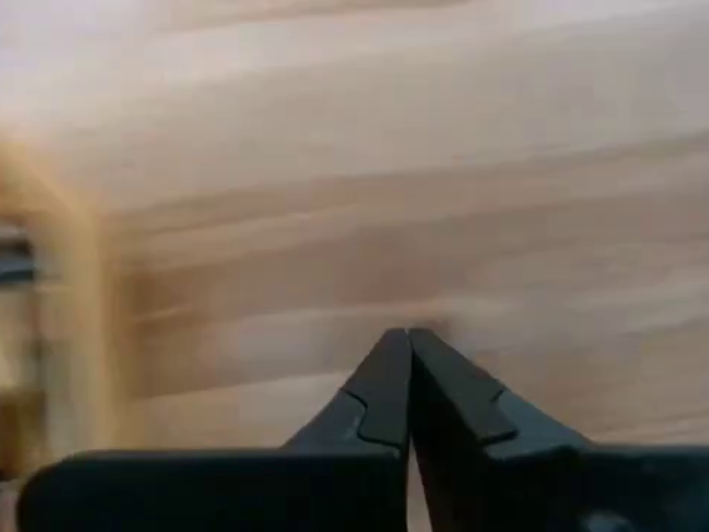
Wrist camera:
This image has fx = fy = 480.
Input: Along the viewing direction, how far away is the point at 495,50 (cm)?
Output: 14.0 cm
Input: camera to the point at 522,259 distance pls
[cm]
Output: 13.2 cm
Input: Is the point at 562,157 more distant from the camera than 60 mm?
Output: Yes
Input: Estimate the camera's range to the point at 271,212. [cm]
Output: 13.7 cm
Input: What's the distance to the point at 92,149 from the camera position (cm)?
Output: 14.2 cm
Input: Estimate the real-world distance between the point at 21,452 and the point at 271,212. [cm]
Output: 9.0 cm
